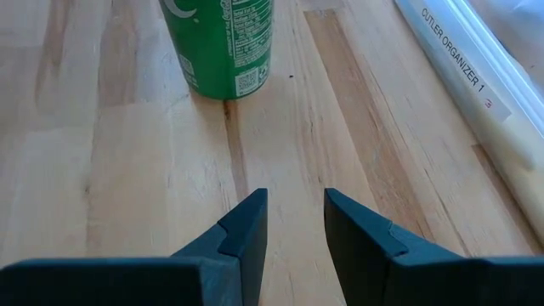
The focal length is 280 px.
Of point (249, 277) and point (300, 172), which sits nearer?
point (249, 277)

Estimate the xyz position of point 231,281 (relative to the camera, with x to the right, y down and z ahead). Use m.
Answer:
(-0.007, 0.022, 0.048)

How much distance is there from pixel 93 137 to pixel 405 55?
0.255 meters

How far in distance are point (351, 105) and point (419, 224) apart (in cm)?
9.6

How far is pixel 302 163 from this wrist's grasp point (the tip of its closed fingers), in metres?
0.079

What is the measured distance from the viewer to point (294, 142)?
194 millimetres

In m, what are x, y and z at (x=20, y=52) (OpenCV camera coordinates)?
(-0.199, -0.080, 0.216)

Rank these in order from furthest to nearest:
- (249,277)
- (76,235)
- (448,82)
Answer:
(448,82) → (76,235) → (249,277)

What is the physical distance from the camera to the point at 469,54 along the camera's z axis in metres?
0.187

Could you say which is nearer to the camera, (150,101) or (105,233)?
(105,233)

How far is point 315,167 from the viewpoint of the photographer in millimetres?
186

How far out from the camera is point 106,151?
0.182 meters

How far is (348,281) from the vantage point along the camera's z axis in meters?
0.081

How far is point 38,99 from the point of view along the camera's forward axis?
19.8cm

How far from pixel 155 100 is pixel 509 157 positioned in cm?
24.6

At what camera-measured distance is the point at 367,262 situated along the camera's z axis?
2.70 inches

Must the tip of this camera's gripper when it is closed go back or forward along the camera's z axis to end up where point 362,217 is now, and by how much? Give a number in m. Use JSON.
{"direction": "back", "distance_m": 0.031}

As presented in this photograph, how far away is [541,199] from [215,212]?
19.5 cm

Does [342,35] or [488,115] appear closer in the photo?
[488,115]

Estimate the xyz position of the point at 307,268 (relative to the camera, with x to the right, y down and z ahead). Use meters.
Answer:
(0.020, 0.066, 0.157)

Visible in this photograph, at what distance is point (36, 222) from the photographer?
160mm

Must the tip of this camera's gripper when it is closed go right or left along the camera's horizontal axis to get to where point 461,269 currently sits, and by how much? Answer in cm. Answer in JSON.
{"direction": "right", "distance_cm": 1.7}

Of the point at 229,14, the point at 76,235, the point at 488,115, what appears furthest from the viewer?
the point at 488,115

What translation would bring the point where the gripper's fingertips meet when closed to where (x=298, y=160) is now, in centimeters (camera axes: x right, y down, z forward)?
(0.8, -1.4, 7.8)

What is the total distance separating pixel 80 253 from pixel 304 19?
0.807 ft

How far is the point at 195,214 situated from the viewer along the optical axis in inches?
6.59

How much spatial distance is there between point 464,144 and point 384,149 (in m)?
0.062
